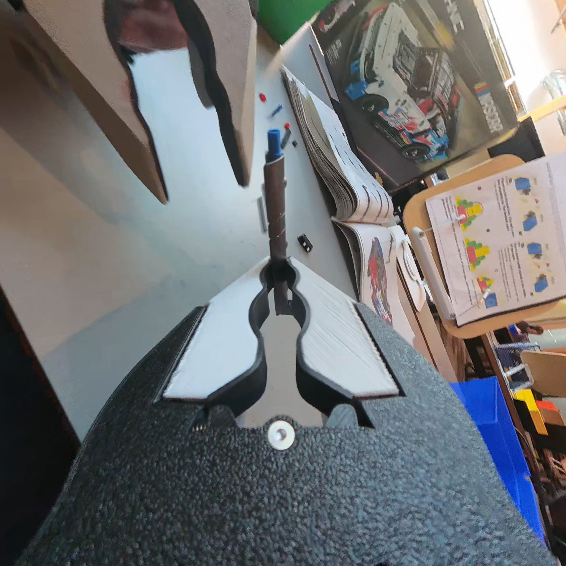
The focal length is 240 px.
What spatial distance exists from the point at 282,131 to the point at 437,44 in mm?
409

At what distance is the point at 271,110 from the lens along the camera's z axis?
0.323m

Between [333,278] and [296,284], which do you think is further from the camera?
[333,278]

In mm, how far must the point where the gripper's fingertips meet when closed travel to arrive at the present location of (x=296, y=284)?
46

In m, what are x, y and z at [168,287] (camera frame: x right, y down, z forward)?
(-0.075, 0.003, 0.155)

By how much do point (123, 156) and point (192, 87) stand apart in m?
0.183

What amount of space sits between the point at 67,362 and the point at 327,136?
0.379m

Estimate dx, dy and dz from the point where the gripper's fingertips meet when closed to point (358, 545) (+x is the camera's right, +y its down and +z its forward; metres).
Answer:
(0.013, 0.056, -0.115)

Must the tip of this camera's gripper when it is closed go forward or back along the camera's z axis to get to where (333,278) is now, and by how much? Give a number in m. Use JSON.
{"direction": "forward", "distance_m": 0.171}

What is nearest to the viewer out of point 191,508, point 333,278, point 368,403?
point 191,508

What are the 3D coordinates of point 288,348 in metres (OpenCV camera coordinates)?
(0.005, 0.061, 0.222)

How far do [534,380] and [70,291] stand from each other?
240.0 centimetres

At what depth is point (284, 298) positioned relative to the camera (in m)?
0.141

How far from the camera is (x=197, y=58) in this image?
0.120 metres

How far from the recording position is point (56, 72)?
0.462ft

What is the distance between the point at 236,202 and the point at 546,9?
786.8 cm

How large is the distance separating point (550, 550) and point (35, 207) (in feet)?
3.695

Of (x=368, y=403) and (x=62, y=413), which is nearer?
(x=368, y=403)

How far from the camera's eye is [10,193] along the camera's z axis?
113 mm

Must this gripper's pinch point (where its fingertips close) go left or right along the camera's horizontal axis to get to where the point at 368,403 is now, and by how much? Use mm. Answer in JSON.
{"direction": "right", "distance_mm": 23}

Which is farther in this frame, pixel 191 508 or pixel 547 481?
pixel 547 481

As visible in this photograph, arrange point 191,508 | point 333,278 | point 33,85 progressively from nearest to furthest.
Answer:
1. point 191,508
2. point 33,85
3. point 333,278

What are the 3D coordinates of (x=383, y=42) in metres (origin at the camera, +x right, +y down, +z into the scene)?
(0.214, -0.513, 0.506)

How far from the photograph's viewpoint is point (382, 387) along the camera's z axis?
0.215 ft

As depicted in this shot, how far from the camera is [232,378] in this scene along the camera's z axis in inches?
2.65

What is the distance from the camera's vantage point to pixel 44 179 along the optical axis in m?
0.123

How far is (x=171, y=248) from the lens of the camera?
16.4cm
